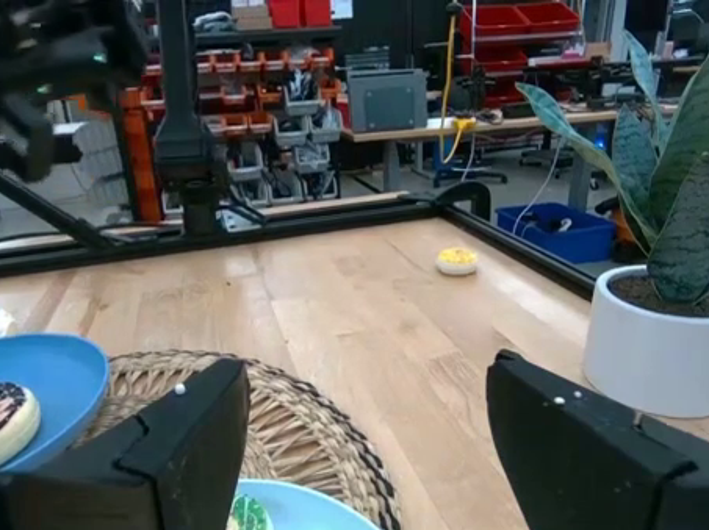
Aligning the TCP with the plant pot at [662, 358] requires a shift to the right.
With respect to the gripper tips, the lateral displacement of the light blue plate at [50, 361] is 230 mm to the left.
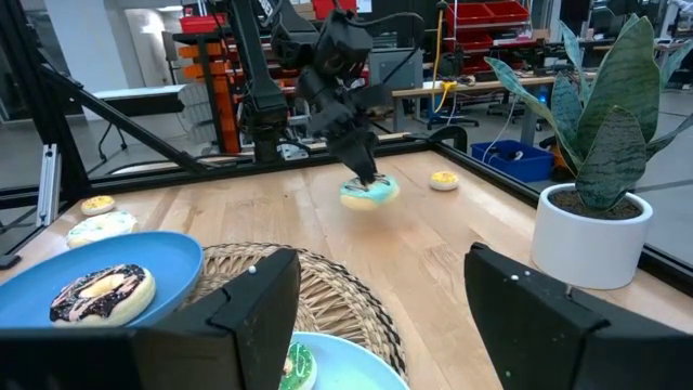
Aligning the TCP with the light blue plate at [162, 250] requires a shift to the left.
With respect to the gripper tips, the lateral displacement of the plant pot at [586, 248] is 211 mm to the right.
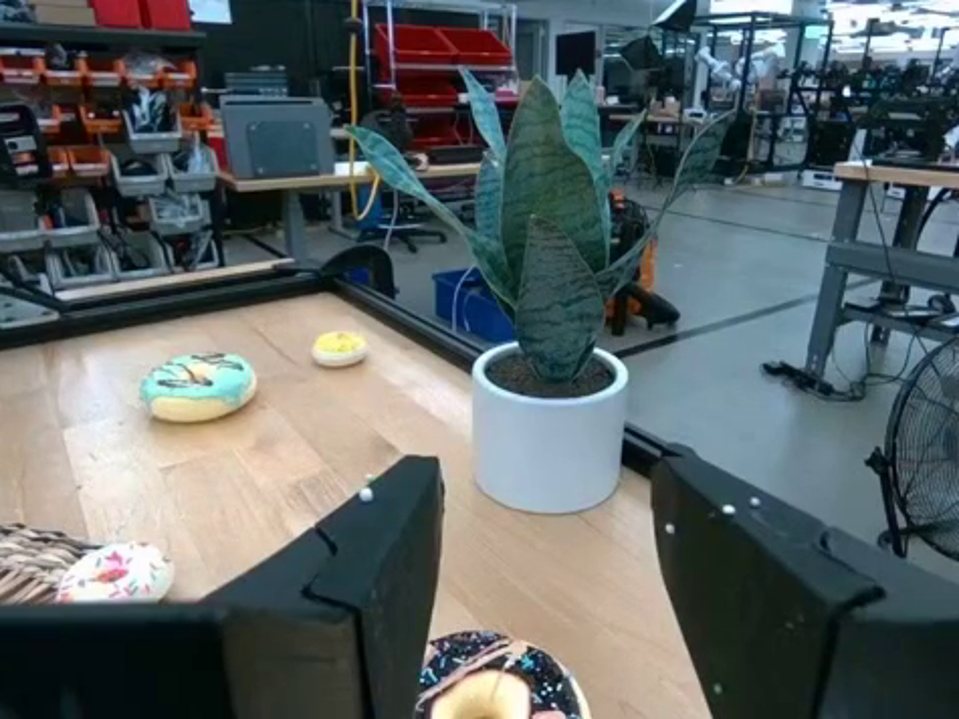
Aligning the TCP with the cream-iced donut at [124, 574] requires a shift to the left.
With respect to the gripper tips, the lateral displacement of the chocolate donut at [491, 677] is 9 mm to the left.
